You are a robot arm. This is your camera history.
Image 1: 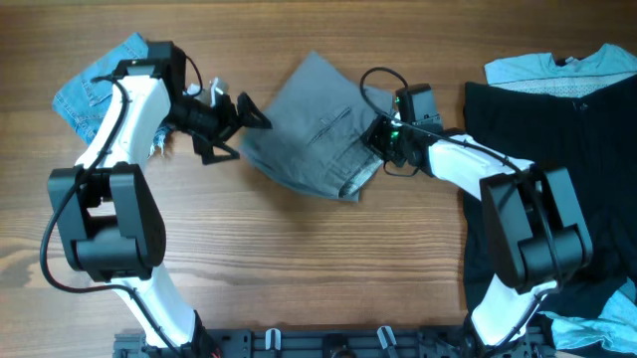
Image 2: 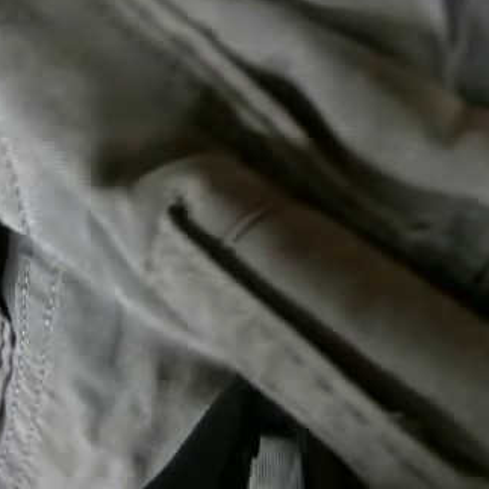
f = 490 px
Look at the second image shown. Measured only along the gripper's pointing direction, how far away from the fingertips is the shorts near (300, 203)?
Close to 1.5 centimetres.

